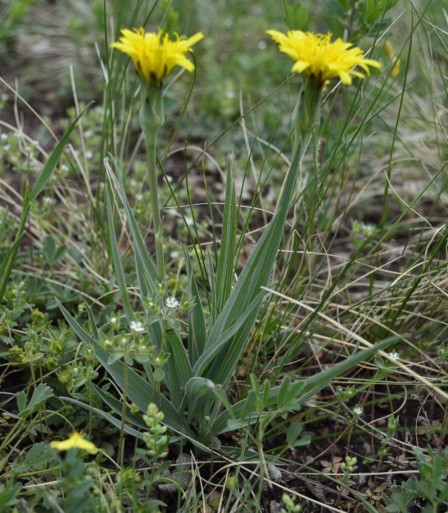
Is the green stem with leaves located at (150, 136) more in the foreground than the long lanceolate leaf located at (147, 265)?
yes
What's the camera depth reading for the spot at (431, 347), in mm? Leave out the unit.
349
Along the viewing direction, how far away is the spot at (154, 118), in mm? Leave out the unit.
244
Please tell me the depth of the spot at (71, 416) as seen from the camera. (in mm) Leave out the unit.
298
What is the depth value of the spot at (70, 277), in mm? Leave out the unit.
384
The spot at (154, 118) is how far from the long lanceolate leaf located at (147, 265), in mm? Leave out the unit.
67
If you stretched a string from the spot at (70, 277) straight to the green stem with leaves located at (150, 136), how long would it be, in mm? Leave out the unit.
159
